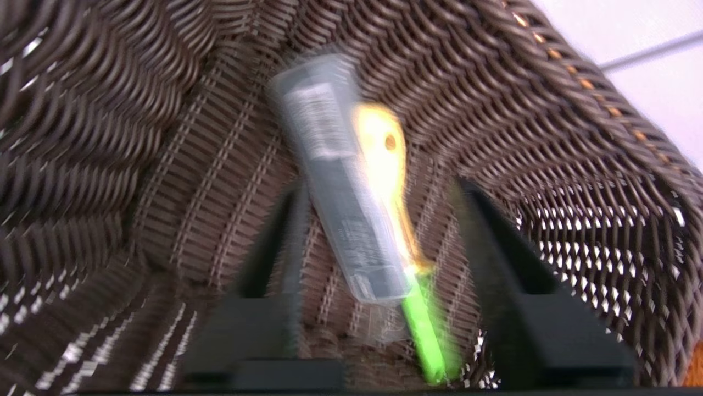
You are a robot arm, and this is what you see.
* **point (x=577, y=235) distance from lens:** 23 cm
* **point (x=329, y=273)/point (x=63, y=379) closer to camera:** point (x=63, y=379)
* **point (x=360, y=53) camera range:** 18 cm
* **point (x=105, y=67) depth value:** 12 cm
